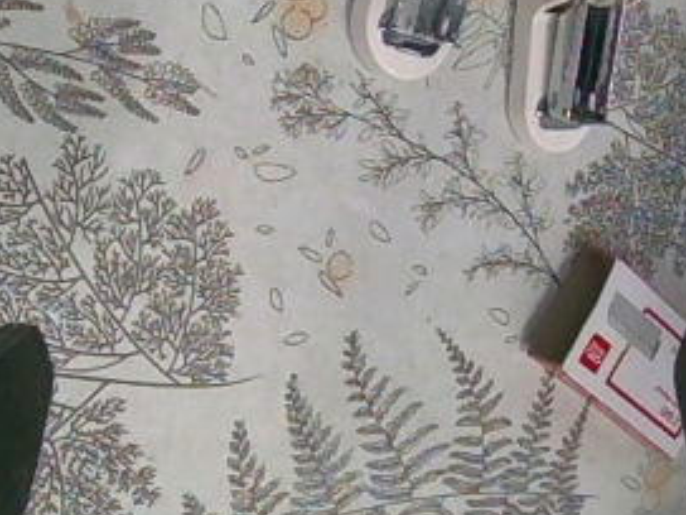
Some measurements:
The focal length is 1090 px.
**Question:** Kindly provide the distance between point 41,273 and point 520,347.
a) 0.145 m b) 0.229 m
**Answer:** a

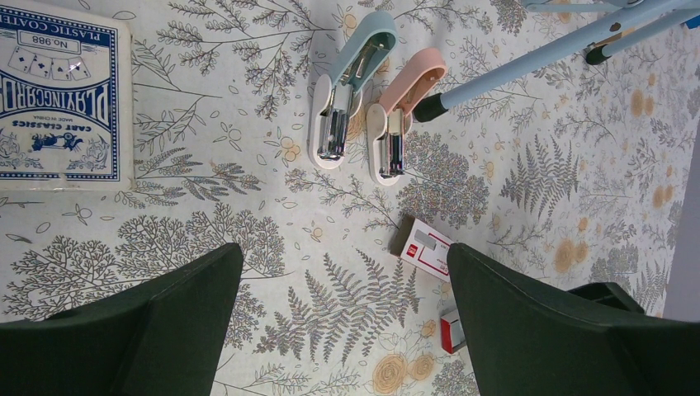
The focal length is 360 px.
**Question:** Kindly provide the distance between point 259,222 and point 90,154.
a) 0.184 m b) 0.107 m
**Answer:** b

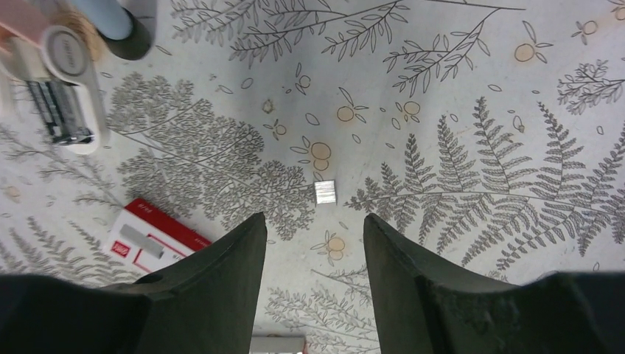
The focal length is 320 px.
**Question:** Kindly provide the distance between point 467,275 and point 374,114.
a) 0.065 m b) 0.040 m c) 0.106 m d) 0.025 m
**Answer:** c

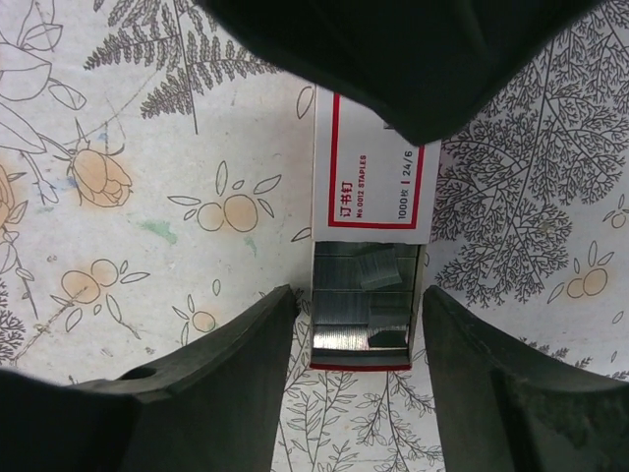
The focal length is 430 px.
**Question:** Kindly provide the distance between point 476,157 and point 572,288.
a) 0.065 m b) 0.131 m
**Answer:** a

